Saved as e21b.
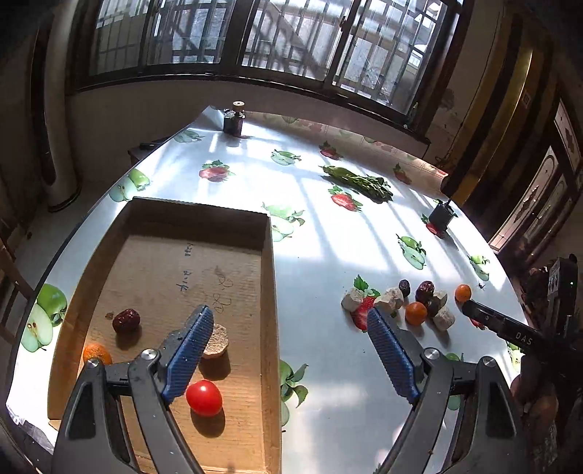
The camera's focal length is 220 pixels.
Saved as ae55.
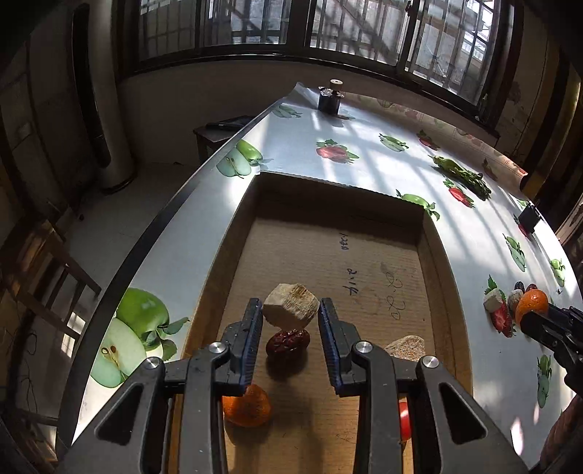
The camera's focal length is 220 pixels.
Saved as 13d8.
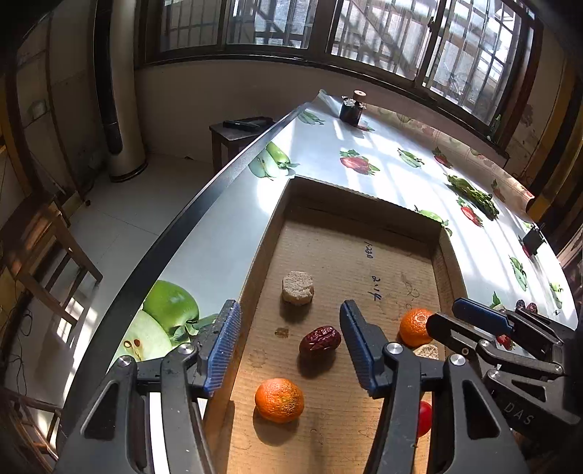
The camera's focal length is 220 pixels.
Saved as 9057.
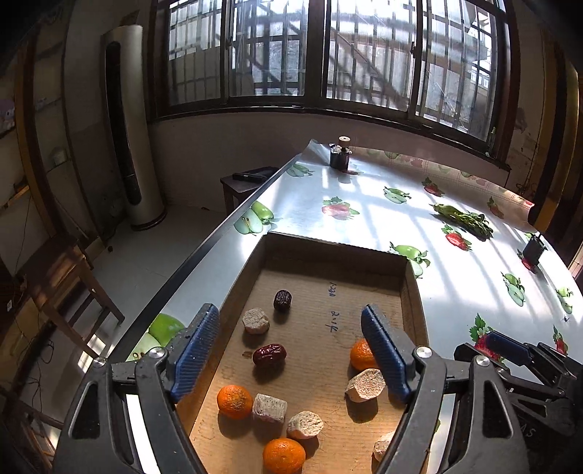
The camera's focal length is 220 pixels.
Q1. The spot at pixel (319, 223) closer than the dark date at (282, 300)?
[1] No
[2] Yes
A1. 1

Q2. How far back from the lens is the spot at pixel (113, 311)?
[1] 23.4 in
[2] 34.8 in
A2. 2

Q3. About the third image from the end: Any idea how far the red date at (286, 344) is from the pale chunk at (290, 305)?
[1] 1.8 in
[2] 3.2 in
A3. 1

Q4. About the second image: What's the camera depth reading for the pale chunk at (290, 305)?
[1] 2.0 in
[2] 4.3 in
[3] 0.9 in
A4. 2

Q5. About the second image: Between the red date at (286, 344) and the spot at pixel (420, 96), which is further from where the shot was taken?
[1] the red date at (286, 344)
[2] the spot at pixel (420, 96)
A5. 2

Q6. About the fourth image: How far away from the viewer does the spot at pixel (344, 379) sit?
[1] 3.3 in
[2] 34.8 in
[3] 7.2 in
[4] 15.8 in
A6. 3

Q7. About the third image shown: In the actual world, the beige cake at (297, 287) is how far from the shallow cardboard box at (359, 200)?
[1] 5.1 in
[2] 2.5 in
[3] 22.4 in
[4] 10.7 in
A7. 1

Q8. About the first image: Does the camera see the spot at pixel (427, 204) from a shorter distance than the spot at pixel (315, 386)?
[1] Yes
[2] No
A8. 2

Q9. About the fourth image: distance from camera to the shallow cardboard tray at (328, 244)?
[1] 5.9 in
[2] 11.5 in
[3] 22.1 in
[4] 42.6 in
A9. 2

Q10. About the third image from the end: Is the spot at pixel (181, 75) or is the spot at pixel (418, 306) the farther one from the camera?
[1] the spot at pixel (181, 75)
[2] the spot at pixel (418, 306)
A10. 1

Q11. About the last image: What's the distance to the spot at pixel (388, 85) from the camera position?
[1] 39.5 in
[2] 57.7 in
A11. 1

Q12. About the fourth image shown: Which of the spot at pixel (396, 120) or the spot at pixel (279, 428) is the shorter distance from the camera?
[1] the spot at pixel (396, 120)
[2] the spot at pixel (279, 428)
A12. 2

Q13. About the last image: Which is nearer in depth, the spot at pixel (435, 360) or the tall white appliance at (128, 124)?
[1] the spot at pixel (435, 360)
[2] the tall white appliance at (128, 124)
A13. 1

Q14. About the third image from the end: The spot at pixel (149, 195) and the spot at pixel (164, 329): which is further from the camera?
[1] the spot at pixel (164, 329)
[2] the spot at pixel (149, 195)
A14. 2

